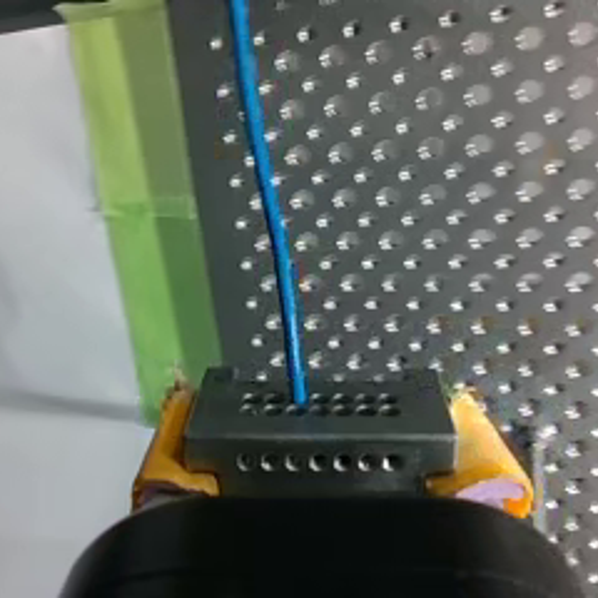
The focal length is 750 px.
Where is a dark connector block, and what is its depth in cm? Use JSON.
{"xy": [320, 417], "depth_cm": 12.3}
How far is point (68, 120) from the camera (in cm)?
36.2
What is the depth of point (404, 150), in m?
0.320
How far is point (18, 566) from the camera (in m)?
0.489
